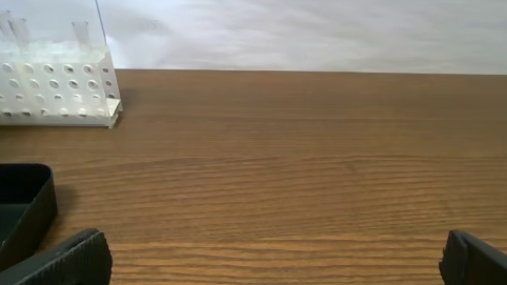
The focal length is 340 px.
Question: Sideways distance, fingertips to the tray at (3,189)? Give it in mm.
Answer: left by 259 mm

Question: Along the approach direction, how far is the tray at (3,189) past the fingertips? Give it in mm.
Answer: 151 mm

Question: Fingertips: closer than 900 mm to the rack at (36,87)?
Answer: yep

